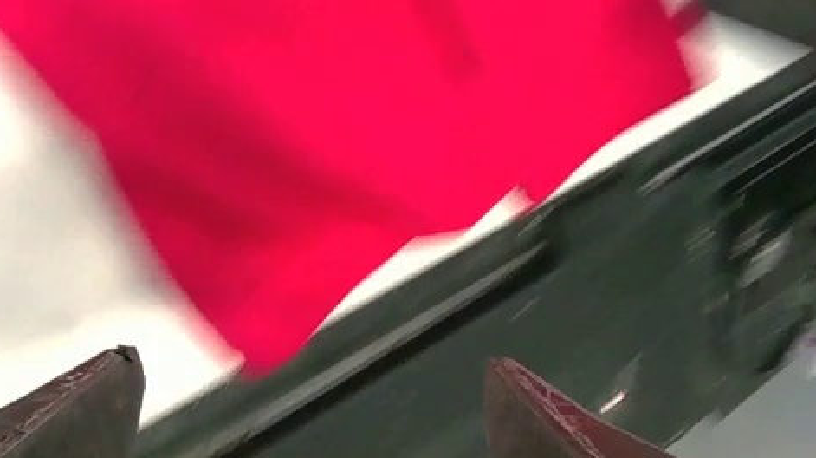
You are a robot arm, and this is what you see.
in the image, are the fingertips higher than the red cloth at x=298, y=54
no
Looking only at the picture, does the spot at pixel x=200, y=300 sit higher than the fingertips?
yes
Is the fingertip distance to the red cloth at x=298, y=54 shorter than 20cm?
yes
